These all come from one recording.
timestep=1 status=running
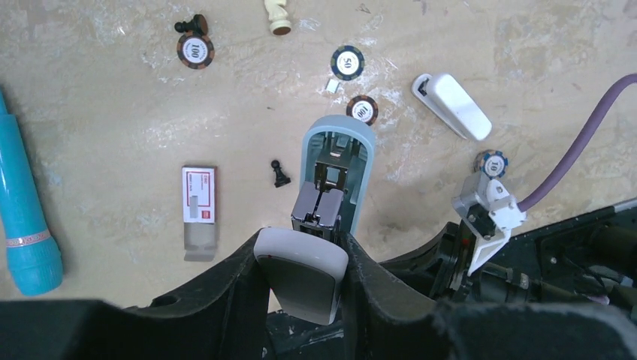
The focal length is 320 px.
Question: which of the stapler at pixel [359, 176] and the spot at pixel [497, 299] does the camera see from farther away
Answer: spot at pixel [497, 299]

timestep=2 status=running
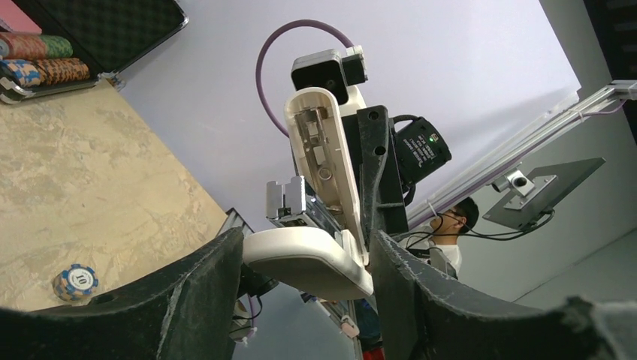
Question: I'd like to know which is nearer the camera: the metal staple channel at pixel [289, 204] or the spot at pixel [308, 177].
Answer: metal staple channel at pixel [289, 204]

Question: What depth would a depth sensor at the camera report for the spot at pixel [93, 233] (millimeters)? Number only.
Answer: 435

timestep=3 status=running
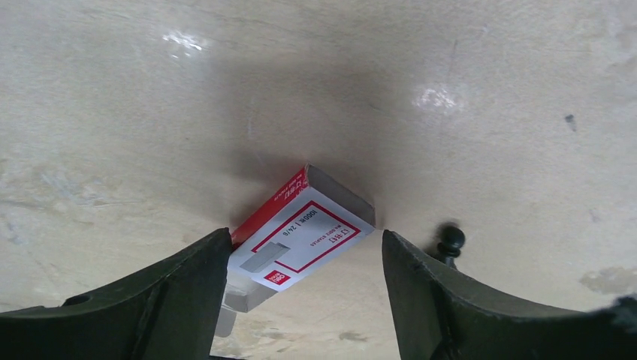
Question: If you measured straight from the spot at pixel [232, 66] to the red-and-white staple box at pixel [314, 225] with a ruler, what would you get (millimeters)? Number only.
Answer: 68

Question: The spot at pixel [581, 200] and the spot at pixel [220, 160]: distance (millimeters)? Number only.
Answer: 157

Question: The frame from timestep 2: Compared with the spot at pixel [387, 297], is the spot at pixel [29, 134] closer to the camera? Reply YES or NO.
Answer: NO

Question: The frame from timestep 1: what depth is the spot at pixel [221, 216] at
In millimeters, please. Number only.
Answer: 406

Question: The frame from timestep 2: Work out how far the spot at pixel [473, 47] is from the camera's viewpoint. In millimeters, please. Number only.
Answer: 742

